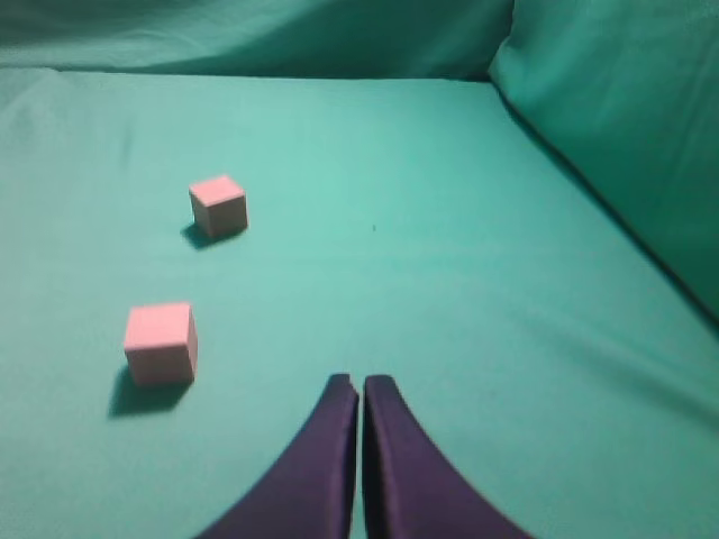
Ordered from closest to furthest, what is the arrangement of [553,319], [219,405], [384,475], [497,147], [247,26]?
[384,475]
[219,405]
[553,319]
[497,147]
[247,26]

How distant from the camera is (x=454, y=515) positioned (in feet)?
0.22

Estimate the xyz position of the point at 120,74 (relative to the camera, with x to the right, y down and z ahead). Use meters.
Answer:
(-0.284, -0.206, 0.655)

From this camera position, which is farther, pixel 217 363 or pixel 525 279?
pixel 525 279

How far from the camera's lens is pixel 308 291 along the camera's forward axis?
1.183 ft

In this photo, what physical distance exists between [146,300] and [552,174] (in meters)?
0.36

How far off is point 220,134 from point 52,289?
24.0 centimetres

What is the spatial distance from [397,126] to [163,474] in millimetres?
417

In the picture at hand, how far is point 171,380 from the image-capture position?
11.48 inches

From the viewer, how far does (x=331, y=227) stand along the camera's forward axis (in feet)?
1.39

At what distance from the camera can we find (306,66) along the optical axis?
27.20 inches

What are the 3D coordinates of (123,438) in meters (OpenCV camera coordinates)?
(-0.115, 0.091, 0.268)

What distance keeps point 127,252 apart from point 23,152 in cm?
19.6

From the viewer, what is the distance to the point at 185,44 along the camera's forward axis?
2.209 feet

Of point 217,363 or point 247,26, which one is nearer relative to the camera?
point 217,363

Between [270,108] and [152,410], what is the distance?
0.39 meters

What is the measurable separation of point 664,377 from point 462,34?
0.49m

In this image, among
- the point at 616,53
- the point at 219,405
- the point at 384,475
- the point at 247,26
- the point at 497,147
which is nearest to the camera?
the point at 384,475

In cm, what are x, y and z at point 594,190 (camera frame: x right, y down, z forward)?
(20.1, -5.1, 47.8)

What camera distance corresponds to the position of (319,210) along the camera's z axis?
0.44 m

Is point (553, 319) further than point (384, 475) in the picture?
Yes

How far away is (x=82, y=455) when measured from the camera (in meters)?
0.26

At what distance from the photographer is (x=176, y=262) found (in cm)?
37.9
